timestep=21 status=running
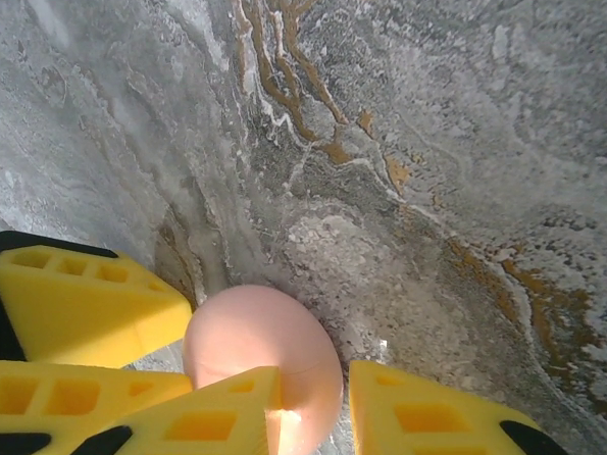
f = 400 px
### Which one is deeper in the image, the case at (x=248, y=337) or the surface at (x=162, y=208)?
That's the surface at (x=162, y=208).

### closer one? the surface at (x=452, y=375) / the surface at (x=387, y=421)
The surface at (x=387, y=421) sits closer.

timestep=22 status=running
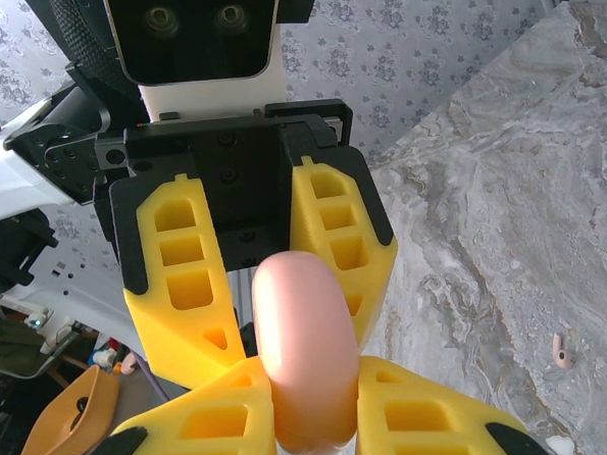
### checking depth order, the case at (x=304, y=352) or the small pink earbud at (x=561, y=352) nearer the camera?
The case.

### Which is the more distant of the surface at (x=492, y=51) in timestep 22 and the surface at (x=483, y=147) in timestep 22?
The surface at (x=492, y=51) in timestep 22 lies farther out.

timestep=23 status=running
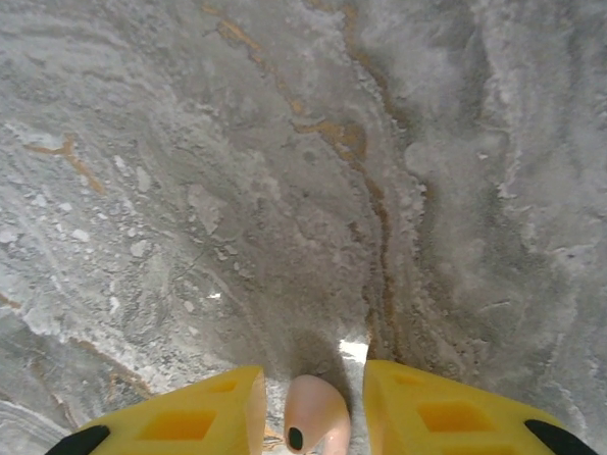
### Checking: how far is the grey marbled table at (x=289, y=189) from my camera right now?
Maybe 8 cm.

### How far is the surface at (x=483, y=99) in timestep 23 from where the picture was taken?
Close to 7 cm.

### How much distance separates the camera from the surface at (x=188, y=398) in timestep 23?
About 7 cm from the camera.

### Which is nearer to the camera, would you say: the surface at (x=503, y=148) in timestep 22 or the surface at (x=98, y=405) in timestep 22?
Going with the surface at (x=503, y=148) in timestep 22.

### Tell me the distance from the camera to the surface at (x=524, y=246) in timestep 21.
It's roughly 7 cm from the lens.

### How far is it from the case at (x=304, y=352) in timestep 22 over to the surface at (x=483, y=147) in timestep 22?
Just about 56 cm.

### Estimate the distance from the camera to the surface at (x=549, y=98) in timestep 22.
I'd say 53 cm.

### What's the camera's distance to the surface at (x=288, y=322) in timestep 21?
I'd estimate 10 cm.

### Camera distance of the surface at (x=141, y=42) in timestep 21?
That's 13 cm.

